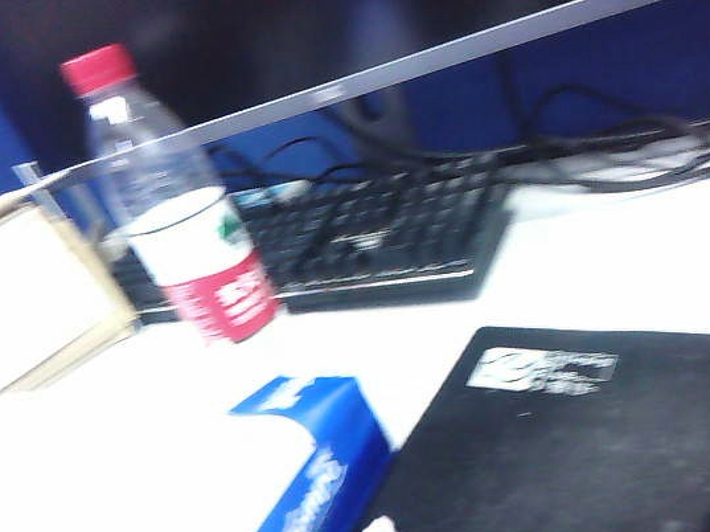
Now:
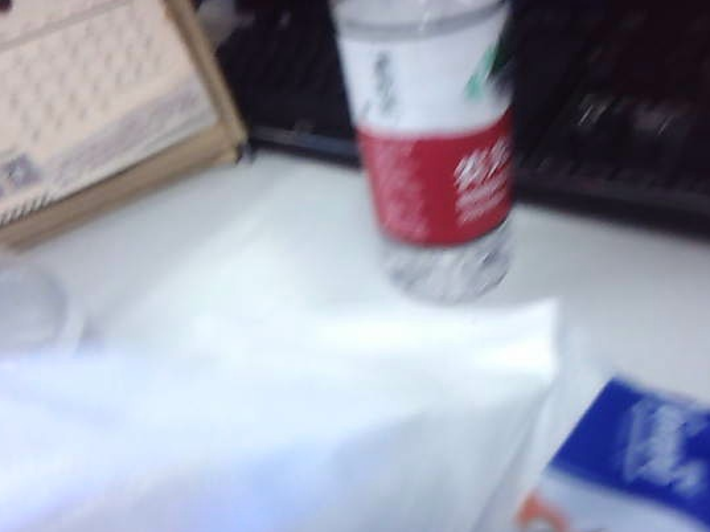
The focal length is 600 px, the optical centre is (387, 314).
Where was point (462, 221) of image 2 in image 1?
[236, 324]
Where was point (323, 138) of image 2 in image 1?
hidden
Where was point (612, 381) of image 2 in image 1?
[275, 375]
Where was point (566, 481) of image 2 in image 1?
[232, 419]
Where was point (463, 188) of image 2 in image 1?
[228, 304]
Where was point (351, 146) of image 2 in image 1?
hidden
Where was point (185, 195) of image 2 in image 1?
[96, 364]
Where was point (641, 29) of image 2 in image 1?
[367, 190]
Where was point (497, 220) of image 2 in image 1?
[266, 319]
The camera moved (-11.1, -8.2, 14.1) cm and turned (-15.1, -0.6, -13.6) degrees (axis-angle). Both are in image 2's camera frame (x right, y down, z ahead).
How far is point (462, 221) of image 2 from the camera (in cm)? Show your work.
In image 1: (236, 324)
Lens distortion: small
With the camera's turn undone = (236, 324) rotated by (15.1, 0.6, 13.6) degrees = (258, 127)
Disparity in x = 258 - 462 = -204 px
Pixels from centre = 258 - 387 = -129 px
Depth = (focal length · move right - pixels from centre · move ahead) / disparity = (600 · (-11.1) - (-129) · 14.1) / (-204) = (-6660 - (-1818.9)) / (-204) = -4841.1 / (-204) = 23.7 cm
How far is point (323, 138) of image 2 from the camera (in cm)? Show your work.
In image 1: hidden, so can't triangulate
Depth ≈ 37.3 cm
